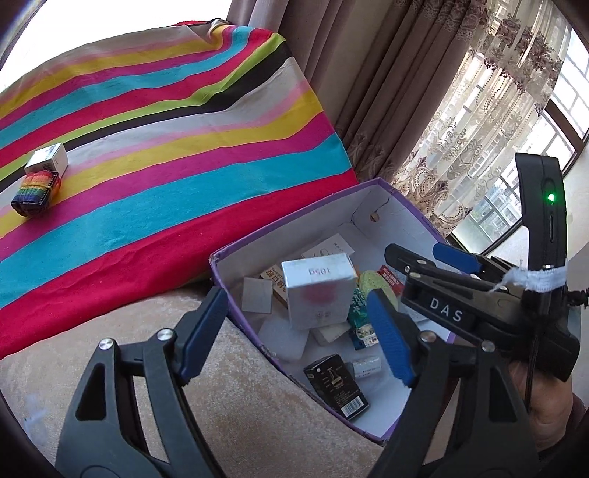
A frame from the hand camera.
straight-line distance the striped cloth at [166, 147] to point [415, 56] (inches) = 34.6
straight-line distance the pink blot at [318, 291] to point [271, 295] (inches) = 3.1
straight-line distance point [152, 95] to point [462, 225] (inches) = 61.3
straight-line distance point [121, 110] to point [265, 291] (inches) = 16.9
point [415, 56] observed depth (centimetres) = 57.1
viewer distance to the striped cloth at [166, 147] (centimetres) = 26.4
